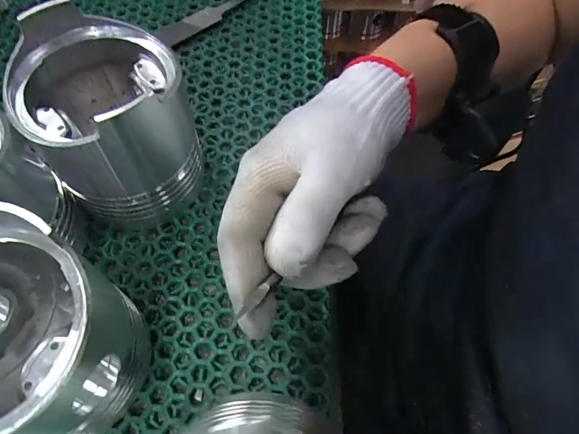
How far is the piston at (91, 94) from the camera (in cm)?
21.9
